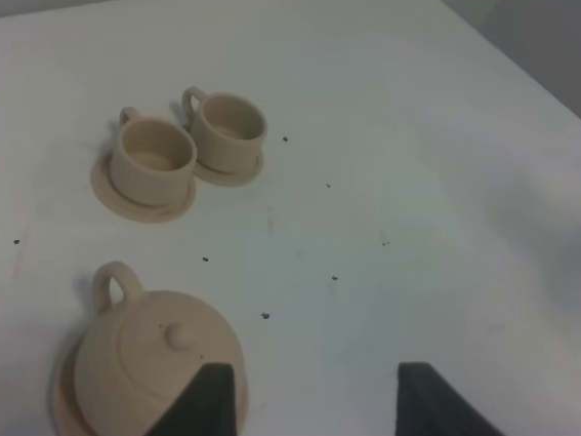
**i need the depth for the teapot @ (152, 365)**
approx. 30.2 centimeters

**Which object, the spot at pixel (29, 319) or the spot at pixel (227, 25), has more distance to the camera?**
the spot at pixel (227, 25)

**How far are the spot at pixel (29, 319) and the teapot @ (152, 365) from each other?**
approx. 10.3 centimeters

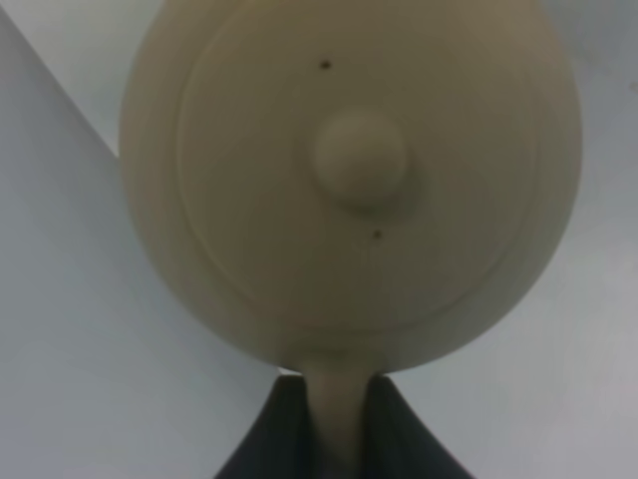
**i need the depth for the spot at pixel (620, 384)**
approx. 21.5 centimeters

**Which object, the spot at pixel (599, 349) or the spot at pixel (15, 174), has more distance to the camera?**
the spot at pixel (15, 174)

**How far are the spot at pixel (15, 174) and the spot at pixel (593, 39) from each other?**
approx. 22.3 centimeters

